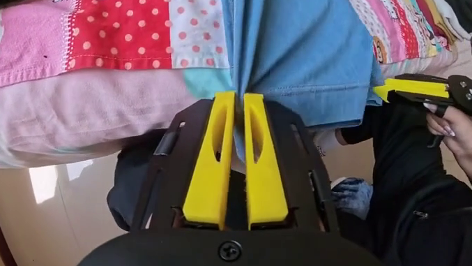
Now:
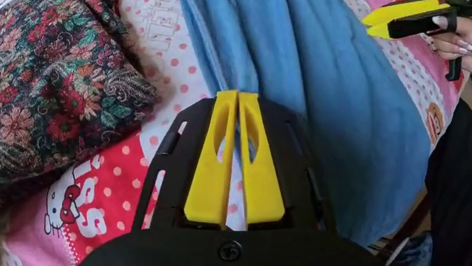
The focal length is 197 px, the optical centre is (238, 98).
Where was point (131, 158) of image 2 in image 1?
out of view
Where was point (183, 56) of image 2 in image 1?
out of view
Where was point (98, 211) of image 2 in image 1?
out of view
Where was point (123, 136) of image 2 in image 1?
out of view
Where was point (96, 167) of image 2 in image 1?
out of view
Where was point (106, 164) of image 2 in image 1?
out of view
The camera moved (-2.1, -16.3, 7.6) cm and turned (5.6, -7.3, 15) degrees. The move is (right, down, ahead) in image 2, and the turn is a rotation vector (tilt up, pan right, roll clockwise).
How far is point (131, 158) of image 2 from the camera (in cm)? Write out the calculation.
Match in image 1: out of view, so can't triangulate
Depth ≈ 13.9 cm
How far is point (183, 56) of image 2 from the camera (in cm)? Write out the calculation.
Match in image 1: out of view, so can't triangulate
Depth ≈ 18.1 cm
